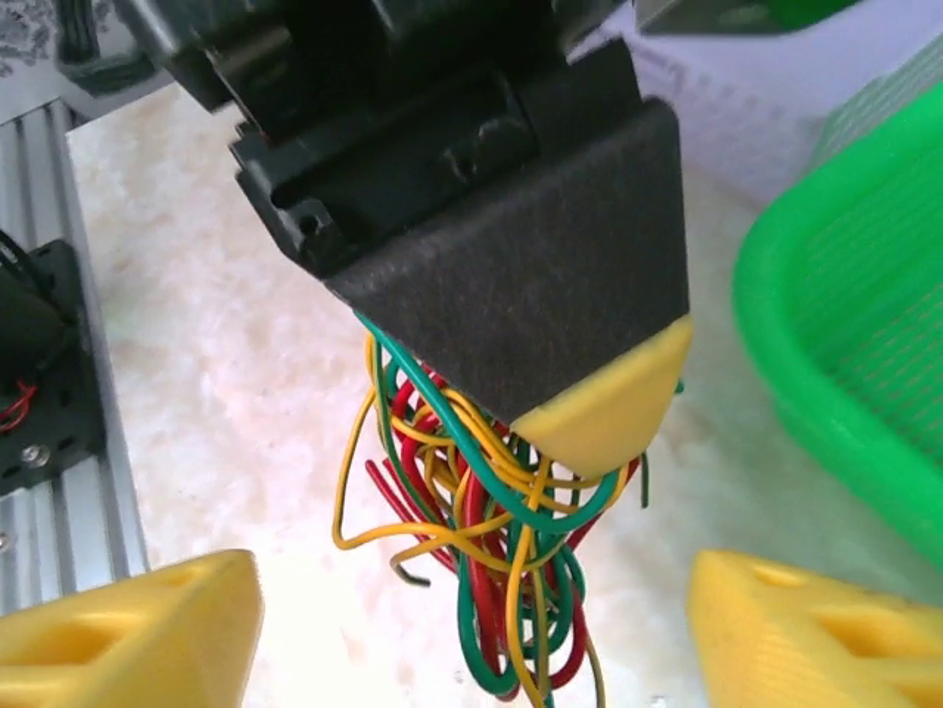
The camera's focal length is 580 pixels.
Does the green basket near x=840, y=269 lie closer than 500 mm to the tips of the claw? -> yes
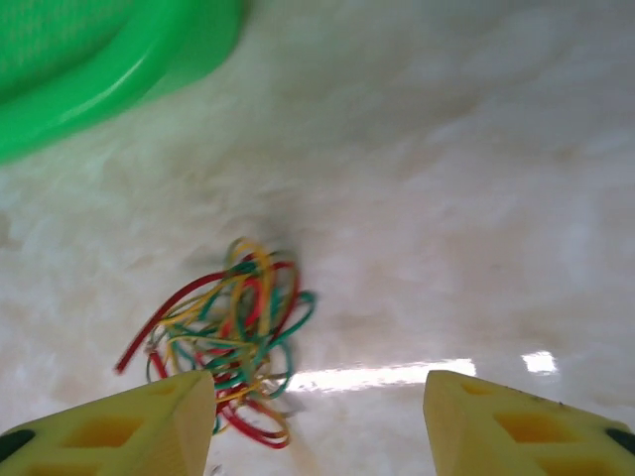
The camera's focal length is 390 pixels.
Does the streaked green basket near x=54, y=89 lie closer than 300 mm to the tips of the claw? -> yes
